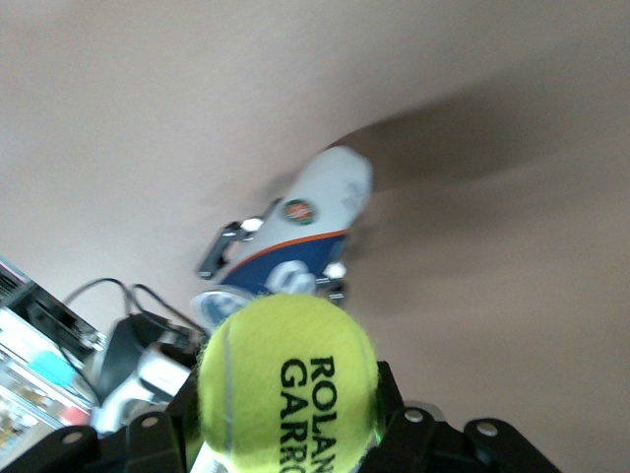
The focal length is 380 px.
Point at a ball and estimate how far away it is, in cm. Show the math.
Position in the image: (289, 370)
Opposite edges: (198, 383), (377, 383)
Size in the image = 377 - 198 = 179 px
True size ~ 6.3 cm
Depth = focal length * true size / size in the image = 380 * 6.3 / 179 = 13.4 cm
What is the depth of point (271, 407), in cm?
12.3
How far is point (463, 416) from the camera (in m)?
0.65
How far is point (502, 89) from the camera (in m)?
0.30
